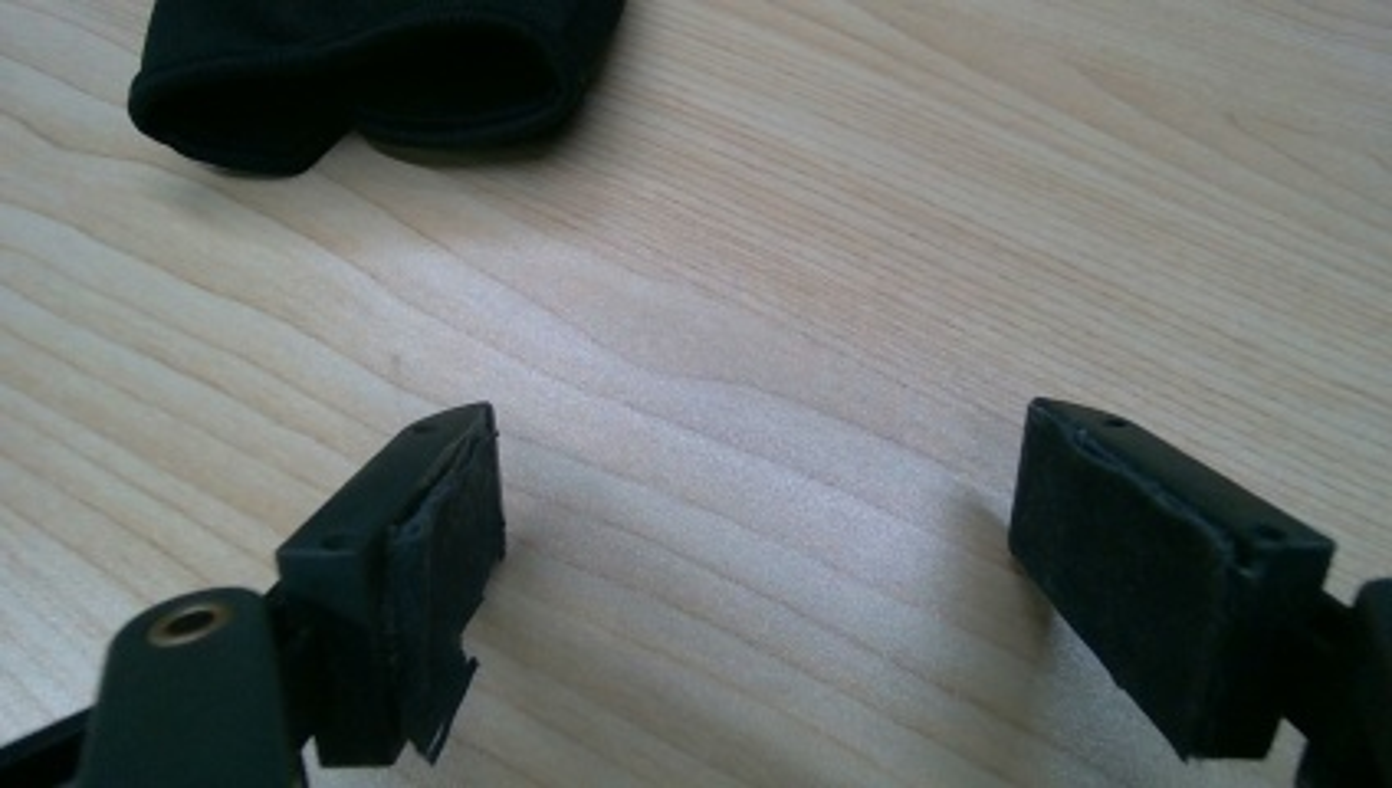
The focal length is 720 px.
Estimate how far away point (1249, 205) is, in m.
0.142
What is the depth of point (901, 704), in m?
0.097
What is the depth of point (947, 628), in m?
0.102
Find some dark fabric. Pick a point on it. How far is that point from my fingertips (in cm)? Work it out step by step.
Where the fingertips would meet: at (751, 435), depth ≈ 11.2 cm
Dark fabric: at (267, 73), depth ≈ 12.3 cm
Ahead = object depth − fingertip depth = 12.3 − 11.2 = 1.1 cm
Right of the fingertips ≈ -8.3 cm
Down from the fingertips ≈ -6.2 cm
Distance = √(ahead² + right² + down²) = √(1.1² + (-8.3)² + (-6.2)²) = 10.4 cm
